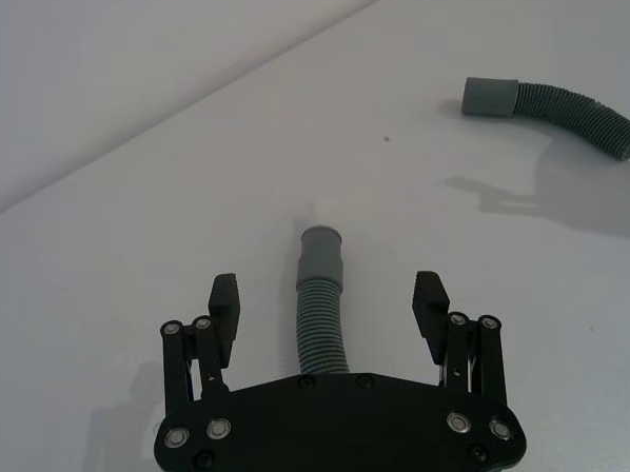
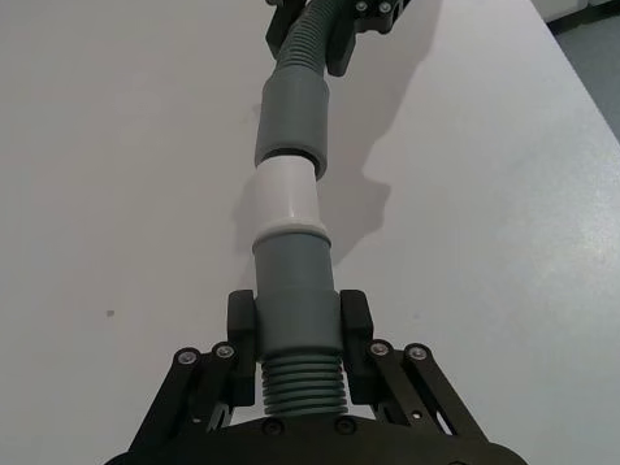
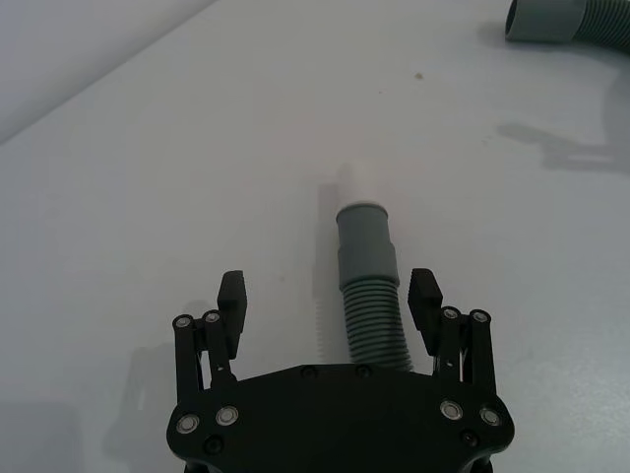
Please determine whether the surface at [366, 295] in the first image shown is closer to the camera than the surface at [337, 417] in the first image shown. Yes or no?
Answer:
no
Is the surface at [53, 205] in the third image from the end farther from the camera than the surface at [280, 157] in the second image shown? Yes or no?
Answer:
yes
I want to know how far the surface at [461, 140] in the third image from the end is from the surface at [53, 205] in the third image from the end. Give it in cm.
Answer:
32.4 cm
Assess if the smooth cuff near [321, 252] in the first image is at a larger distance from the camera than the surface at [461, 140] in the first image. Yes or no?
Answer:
no
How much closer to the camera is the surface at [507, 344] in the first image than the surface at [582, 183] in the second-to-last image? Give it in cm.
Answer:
7.4 cm
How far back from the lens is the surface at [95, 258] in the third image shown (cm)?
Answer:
20.1 cm
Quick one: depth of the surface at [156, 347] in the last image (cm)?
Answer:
17.8 cm
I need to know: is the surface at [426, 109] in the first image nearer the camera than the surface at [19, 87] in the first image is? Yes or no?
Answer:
no
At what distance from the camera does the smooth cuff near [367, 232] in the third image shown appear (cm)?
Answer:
17.4 cm
